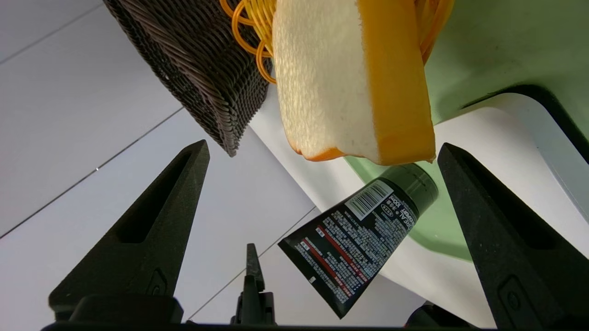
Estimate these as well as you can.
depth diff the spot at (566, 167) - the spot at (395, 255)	-353 mm
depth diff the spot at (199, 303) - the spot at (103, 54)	308 mm
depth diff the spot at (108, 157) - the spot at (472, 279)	365 mm
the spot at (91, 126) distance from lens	537 mm
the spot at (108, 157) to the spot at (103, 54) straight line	351 mm
